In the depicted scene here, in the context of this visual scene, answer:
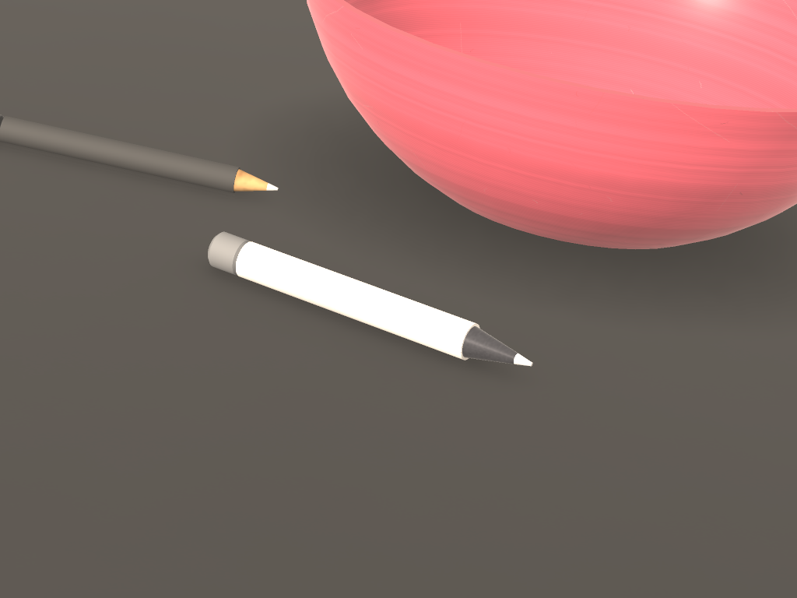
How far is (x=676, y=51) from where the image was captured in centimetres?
85.9

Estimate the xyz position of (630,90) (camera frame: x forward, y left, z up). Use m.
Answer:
(0.856, -0.074, 0.066)

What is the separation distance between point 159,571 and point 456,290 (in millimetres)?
196

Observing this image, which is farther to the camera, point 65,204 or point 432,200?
point 432,200

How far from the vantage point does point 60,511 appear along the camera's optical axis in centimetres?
55.5

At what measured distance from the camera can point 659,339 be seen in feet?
2.318

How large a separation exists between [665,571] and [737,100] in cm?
29.7

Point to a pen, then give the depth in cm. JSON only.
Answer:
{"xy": [358, 300], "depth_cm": 67.6}

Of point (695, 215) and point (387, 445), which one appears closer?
point (387, 445)

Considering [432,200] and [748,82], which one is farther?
[748,82]

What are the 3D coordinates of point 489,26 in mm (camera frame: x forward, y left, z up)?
(856, -29, 86)

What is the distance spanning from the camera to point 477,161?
2.398 feet

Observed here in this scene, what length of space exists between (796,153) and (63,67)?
24.2 cm

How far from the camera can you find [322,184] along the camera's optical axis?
777mm

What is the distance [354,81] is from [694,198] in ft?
0.330

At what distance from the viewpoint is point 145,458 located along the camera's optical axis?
0.585 metres

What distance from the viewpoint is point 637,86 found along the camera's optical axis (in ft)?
2.811

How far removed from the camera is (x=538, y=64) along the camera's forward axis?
858 mm
